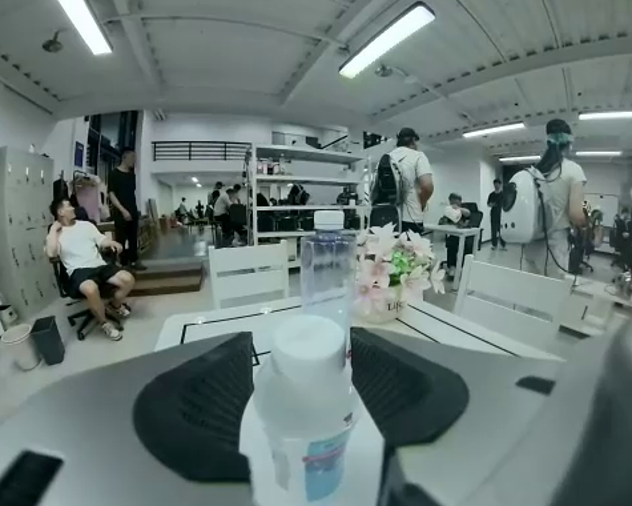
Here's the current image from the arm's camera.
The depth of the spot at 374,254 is 0.37 m.
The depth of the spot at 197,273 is 2.51 m.
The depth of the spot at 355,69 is 1.62 m.
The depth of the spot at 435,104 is 2.67 m.
